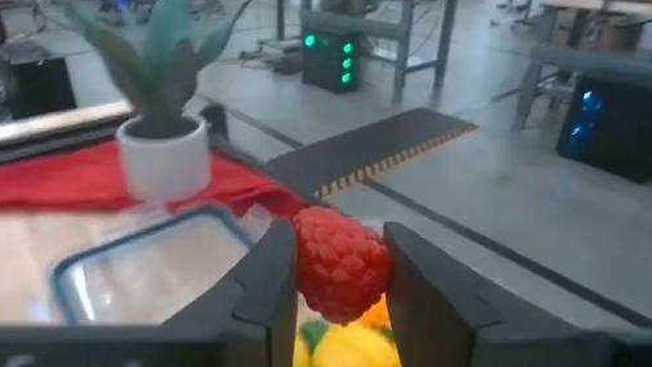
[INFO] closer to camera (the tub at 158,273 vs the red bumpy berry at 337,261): The red bumpy berry.
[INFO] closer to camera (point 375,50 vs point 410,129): Point 410,129.
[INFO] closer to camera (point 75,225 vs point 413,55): Point 75,225.
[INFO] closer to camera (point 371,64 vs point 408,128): Point 408,128.
